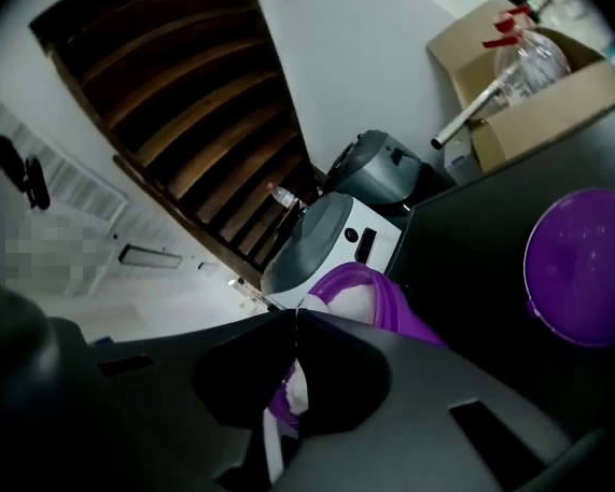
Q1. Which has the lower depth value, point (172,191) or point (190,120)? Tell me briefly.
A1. Weighing point (172,191) against point (190,120) for camera distance, the nearer is point (190,120).

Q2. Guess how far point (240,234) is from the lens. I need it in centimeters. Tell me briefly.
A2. In camera coordinates, point (240,234) has a depth of 138.9 cm.

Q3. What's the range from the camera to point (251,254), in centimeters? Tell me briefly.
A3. The estimated depth of point (251,254) from the camera is 162.9 cm.

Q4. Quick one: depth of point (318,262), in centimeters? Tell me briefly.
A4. From where the picture was taken, point (318,262) is about 47.3 cm away.

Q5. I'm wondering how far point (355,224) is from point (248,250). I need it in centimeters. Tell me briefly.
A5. From point (248,250) to point (355,224) it is 121.1 cm.

